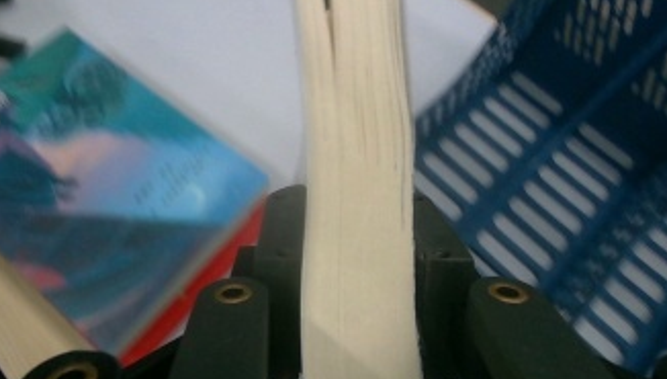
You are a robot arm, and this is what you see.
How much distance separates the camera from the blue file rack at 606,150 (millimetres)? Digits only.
437
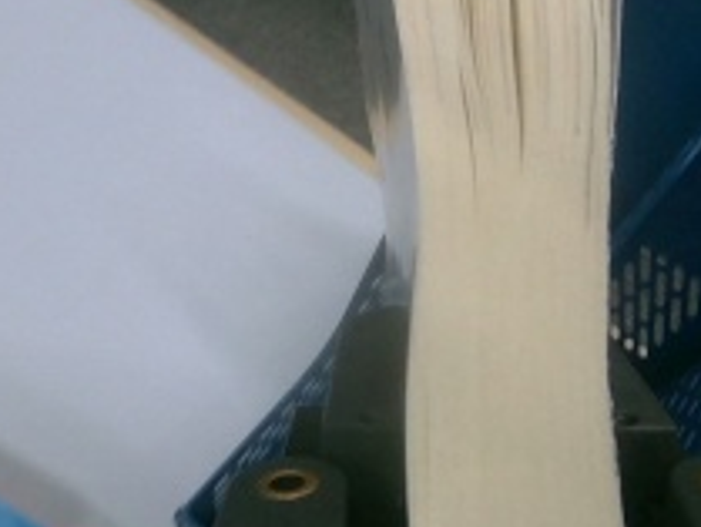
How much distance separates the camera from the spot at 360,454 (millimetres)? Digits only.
75
